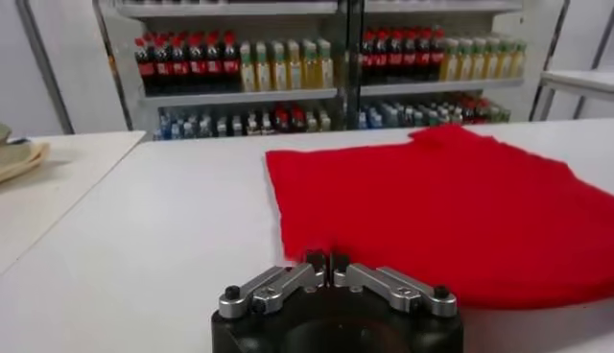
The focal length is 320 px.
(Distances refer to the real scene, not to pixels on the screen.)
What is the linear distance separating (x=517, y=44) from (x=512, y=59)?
7.0 centimetres

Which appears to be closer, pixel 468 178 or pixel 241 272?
pixel 241 272

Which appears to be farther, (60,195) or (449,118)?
(449,118)

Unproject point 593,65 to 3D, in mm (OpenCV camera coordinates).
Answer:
(2078, -840, 2282)

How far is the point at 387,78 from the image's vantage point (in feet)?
5.025

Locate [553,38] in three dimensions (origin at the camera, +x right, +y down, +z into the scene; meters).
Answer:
(1.133, -0.657, 1.446)

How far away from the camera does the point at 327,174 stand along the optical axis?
531 millimetres

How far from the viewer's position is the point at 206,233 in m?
0.412

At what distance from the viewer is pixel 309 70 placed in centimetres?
144.6

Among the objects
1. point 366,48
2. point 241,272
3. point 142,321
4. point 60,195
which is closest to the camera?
point 142,321

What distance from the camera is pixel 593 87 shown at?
4.056 ft

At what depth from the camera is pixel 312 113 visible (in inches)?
64.45

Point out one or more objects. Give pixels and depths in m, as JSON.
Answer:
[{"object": "shirt", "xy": [451, 211], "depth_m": 0.419}]

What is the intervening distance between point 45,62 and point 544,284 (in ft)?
7.784

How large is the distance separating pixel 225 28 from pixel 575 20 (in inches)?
90.13

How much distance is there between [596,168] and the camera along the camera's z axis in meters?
0.568

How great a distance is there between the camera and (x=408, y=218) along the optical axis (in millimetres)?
409

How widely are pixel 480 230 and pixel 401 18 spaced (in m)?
1.603
